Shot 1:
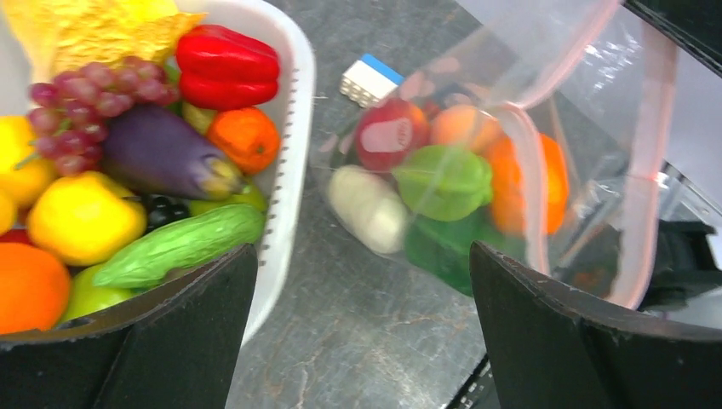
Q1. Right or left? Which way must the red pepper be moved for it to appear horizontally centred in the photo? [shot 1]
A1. right

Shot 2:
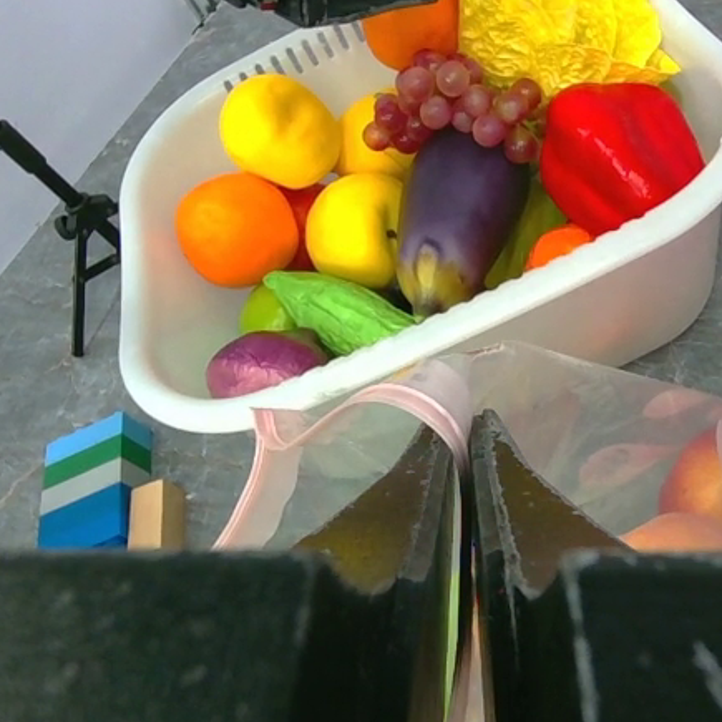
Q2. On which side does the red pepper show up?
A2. right

